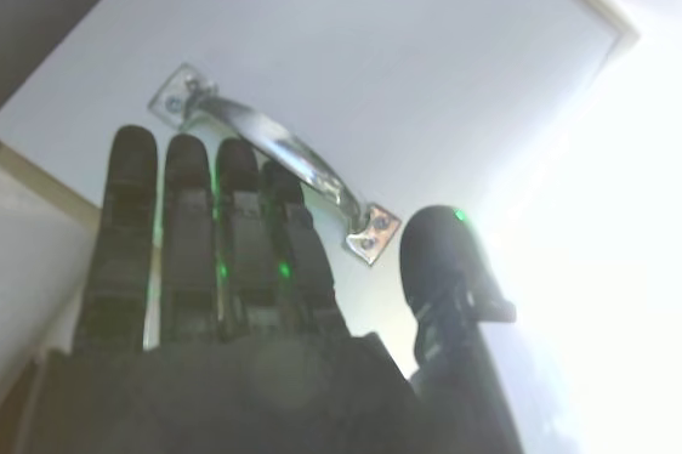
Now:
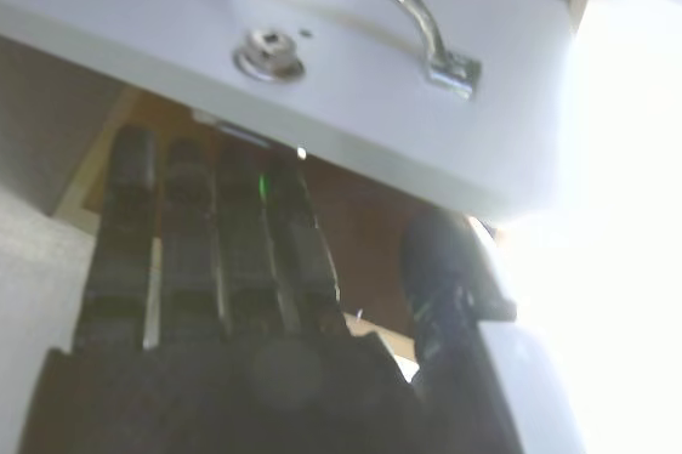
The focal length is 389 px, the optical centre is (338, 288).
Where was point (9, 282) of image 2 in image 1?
out of view
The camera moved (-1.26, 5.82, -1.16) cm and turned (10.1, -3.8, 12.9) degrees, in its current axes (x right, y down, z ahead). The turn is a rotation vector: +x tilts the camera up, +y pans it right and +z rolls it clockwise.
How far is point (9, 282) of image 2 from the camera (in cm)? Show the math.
In image 1: out of view, so can't triangulate
Depth ≈ 21.4 cm
